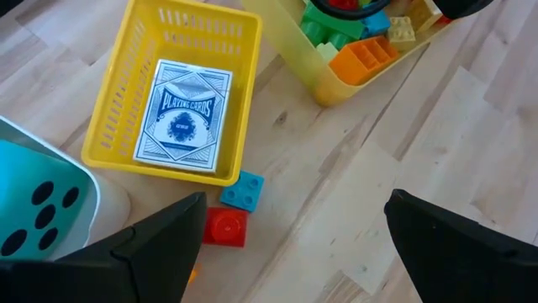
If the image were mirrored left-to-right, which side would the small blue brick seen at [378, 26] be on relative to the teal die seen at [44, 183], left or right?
left

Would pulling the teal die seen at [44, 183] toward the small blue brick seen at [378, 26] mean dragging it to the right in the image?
yes

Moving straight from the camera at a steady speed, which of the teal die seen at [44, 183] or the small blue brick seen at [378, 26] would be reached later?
the small blue brick

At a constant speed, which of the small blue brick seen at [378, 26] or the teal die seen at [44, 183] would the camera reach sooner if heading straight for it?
the teal die

